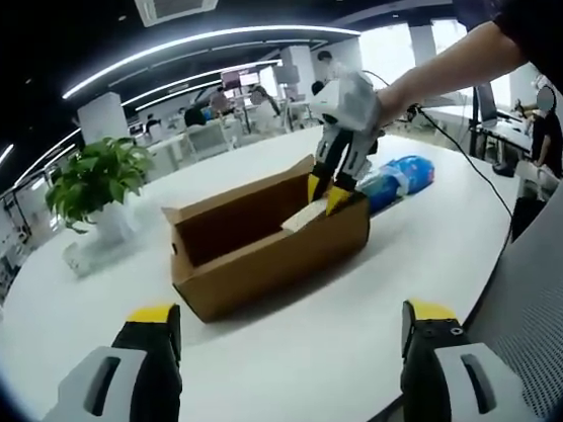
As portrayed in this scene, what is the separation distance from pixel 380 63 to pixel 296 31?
2312mm

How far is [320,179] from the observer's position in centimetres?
31.3

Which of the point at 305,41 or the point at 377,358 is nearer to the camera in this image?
the point at 377,358

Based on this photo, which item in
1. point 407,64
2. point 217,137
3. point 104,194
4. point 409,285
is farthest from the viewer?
point 407,64

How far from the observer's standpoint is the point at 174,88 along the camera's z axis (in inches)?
195.64

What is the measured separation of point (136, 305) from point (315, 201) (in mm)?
373

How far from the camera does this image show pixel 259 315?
265 millimetres

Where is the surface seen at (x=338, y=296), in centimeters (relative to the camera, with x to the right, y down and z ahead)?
(7.7, 11.5, 26.7)

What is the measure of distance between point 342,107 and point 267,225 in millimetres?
259

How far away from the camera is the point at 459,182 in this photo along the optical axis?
43.2 cm

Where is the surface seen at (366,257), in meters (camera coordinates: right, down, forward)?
(0.133, 0.073, 0.315)

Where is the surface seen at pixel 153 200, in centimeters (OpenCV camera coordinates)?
(-50.1, -4.1, 73.4)

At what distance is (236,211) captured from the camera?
37.9cm

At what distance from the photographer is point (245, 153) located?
3.296ft

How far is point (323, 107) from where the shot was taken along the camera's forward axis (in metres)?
0.234

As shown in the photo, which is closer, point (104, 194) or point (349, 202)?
point (349, 202)

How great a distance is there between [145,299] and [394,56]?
6.055m

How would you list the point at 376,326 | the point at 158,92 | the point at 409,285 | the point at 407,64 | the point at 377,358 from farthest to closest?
the point at 158,92
the point at 407,64
the point at 409,285
the point at 376,326
the point at 377,358

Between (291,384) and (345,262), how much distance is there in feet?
0.648

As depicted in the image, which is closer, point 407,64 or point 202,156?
point 202,156

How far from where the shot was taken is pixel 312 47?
17.252 ft

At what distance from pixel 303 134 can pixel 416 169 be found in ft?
2.597

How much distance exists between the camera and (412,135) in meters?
3.406
